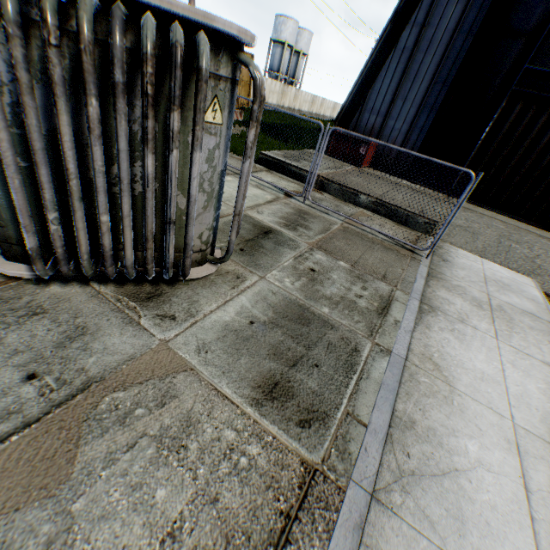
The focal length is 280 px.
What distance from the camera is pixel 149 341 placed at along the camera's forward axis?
303 centimetres

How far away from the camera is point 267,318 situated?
3.80 m

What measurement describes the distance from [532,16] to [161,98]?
1542 centimetres

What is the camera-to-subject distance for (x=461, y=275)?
6.75 metres

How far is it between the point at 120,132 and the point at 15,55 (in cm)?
71

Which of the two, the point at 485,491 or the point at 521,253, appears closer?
the point at 485,491

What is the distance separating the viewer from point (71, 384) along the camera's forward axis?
246 centimetres

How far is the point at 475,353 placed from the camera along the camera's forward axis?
4297 mm

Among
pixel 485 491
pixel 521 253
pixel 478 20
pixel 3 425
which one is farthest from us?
pixel 478 20

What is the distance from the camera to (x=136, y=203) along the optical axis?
3.21 m

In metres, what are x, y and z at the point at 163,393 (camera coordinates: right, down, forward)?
(-1.05, 1.12, 2.60)

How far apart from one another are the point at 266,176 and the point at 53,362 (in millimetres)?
8638

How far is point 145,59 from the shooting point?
82.3 inches

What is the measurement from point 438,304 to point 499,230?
6.73 metres

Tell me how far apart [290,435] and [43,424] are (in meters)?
2.04

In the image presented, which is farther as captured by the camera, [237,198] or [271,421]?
[237,198]

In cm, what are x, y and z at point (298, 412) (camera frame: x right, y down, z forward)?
(24, 139, 278)

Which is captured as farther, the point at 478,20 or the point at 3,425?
the point at 478,20

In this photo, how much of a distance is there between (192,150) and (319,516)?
3.26 metres

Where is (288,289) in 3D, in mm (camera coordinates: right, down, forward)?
(217, 231, 4484)

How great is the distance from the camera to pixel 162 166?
306 centimetres

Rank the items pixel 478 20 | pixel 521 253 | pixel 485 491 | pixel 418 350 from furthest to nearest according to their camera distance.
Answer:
pixel 478 20 → pixel 521 253 → pixel 418 350 → pixel 485 491

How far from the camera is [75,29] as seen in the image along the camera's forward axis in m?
2.26
